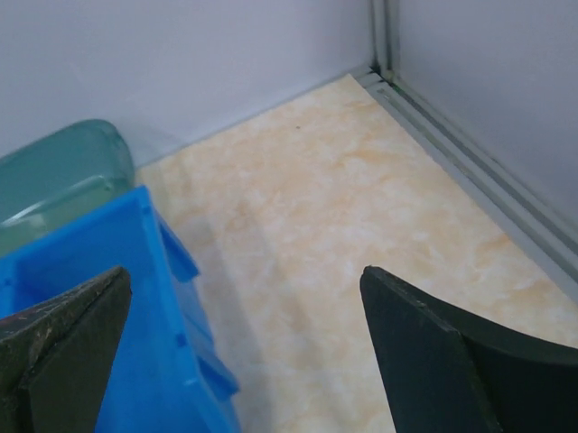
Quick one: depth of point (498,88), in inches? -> 16.3 in
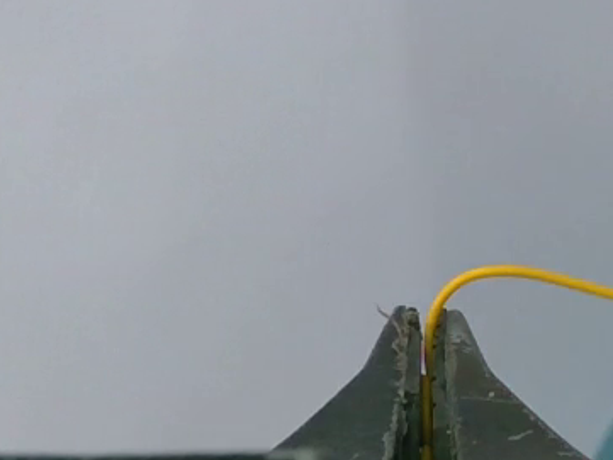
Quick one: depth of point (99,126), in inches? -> 23.9 in
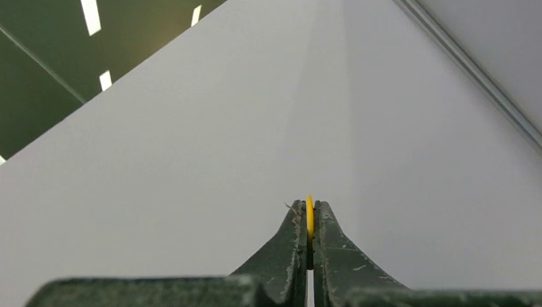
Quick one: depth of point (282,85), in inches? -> 29.6 in
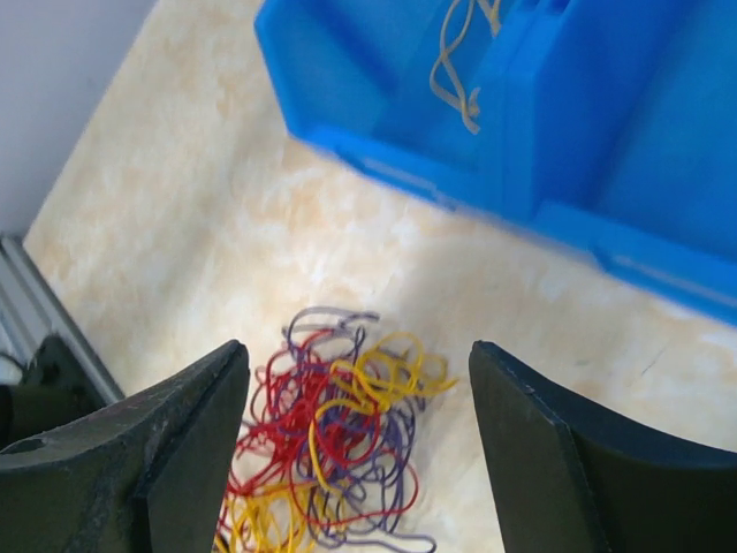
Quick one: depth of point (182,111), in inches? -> 18.8 in
